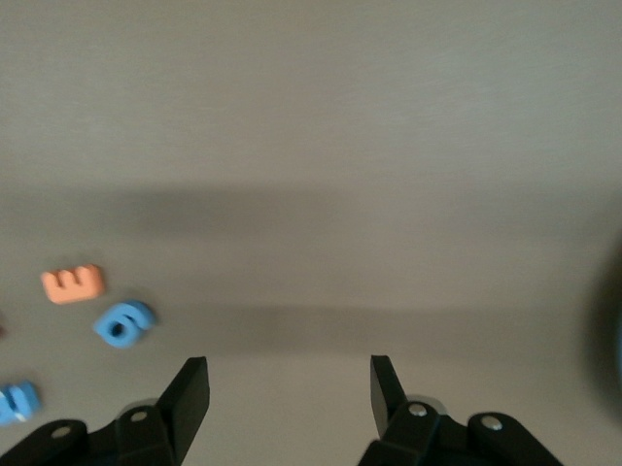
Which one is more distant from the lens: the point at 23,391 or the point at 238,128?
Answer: The point at 23,391 is further.
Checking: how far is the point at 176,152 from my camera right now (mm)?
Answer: Its depth is about 222mm.
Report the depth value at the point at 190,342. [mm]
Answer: Close to 247mm.
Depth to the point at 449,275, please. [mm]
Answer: Close to 232mm.
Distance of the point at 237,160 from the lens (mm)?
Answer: Approximately 222mm.
